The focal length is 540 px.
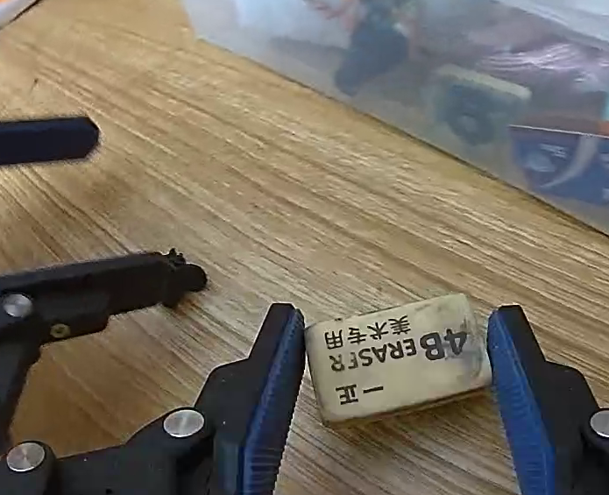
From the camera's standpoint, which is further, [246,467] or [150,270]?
[150,270]

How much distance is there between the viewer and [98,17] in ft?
1.043

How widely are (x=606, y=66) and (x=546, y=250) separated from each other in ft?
0.221

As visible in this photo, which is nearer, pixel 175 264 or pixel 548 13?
pixel 548 13

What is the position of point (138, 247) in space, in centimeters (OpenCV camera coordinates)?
(-6.1, 0.1, 19.3)

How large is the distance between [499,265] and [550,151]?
3.8cm

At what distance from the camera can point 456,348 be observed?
0.117 meters

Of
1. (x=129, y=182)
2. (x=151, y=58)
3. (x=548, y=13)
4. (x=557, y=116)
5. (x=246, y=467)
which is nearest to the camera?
(x=246, y=467)

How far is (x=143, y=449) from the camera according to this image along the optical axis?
0.076 m

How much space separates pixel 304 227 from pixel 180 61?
0.134 meters

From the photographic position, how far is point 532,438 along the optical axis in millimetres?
78

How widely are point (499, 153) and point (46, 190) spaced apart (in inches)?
7.46

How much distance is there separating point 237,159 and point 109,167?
0.061 m

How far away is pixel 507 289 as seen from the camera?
153mm

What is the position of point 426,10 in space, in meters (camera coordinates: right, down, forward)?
(0.033, -0.066, 0.138)

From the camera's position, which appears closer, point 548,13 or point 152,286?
point 548,13

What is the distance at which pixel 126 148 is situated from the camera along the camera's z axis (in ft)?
0.749

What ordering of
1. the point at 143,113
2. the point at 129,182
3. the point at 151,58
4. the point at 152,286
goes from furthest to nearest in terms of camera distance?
1. the point at 151,58
2. the point at 143,113
3. the point at 129,182
4. the point at 152,286

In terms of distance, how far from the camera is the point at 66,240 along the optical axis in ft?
0.666

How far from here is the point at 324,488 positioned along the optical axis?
0.432ft

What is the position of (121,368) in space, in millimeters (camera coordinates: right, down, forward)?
(-59, 39, 165)

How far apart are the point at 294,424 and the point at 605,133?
11.4 centimetres

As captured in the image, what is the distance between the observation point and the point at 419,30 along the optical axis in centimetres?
14.7
